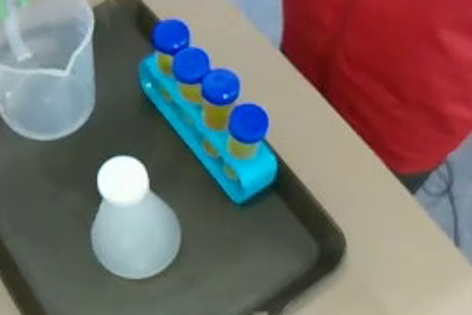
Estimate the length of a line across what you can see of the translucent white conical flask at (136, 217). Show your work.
Physical size ≈ 7.2 cm
Edges: (96, 217), (177, 217)
Size in pixels = 177 - 96 = 81 px
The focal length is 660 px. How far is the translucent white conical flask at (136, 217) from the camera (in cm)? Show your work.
Distance from the camera = focal length · physical size / size in pixels = 660 · 7.2 / 81 = 58.7 cm
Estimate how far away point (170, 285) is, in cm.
60.5
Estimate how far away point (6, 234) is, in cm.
63.6
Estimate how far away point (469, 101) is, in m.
0.695
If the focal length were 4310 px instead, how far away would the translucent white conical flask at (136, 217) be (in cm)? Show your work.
Distance from the camera = focal length · physical size / size in pixels = 4310 · 7.2 / 81 = 383.1 cm
